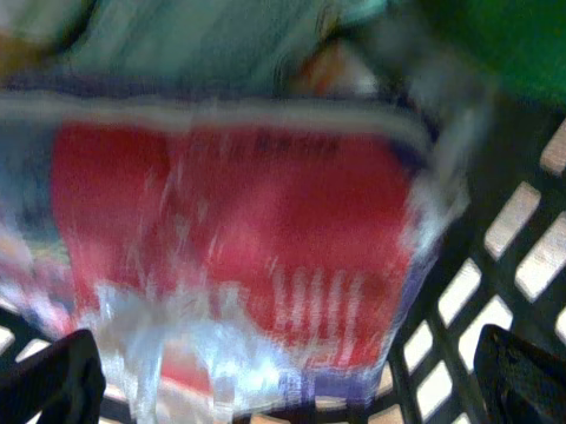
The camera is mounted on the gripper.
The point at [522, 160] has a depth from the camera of 135 mm.
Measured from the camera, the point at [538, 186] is 128 mm away.
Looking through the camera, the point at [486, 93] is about 141 mm away.
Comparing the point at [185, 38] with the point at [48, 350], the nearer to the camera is the point at [48, 350].
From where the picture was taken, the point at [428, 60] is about 139 mm away.
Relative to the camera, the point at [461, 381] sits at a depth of 143 mm.
